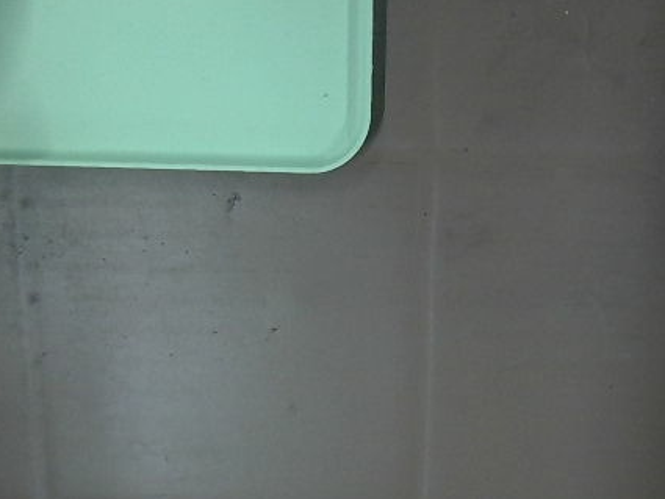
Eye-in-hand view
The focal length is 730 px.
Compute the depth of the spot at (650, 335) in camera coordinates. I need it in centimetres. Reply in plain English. Its depth is about 43.5cm.
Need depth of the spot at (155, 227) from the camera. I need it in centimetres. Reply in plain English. It's about 44.7cm away.
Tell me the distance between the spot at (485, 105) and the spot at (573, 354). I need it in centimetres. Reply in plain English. About 16.2cm apart.
